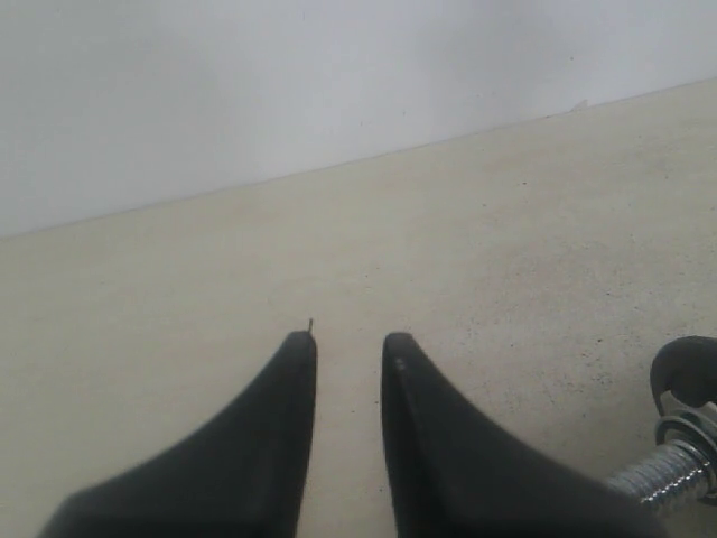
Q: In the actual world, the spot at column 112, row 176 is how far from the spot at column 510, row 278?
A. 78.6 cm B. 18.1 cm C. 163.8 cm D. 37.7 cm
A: D
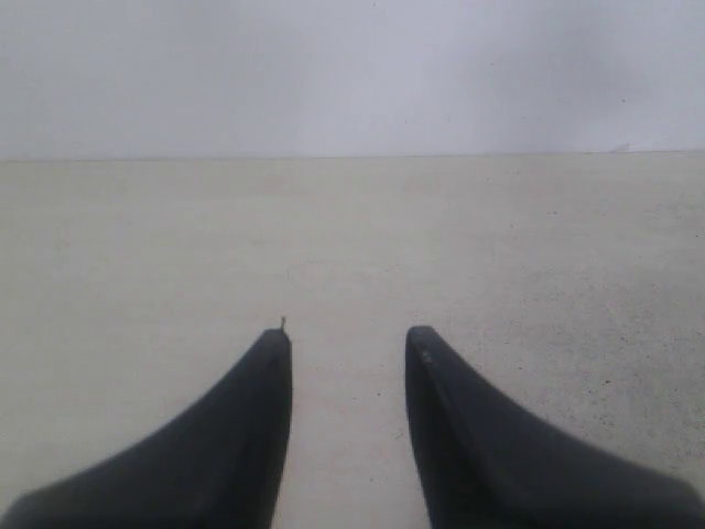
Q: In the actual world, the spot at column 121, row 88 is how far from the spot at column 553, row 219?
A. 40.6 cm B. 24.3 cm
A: A
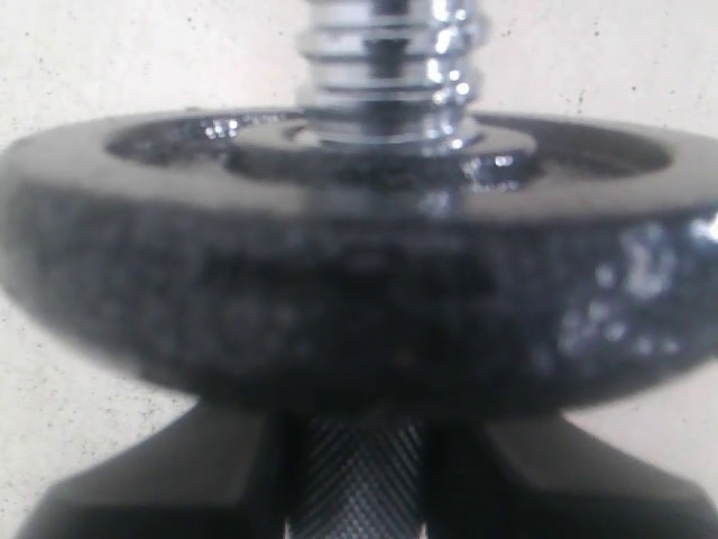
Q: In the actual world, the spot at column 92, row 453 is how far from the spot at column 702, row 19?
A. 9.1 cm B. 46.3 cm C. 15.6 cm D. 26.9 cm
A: D
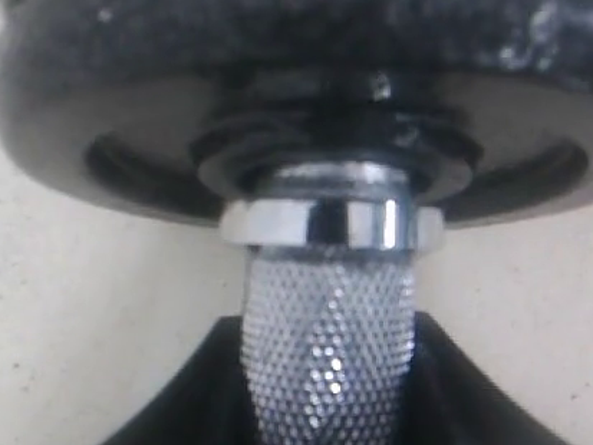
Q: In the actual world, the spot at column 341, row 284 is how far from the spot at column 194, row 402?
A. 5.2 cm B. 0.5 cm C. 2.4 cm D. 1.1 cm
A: C
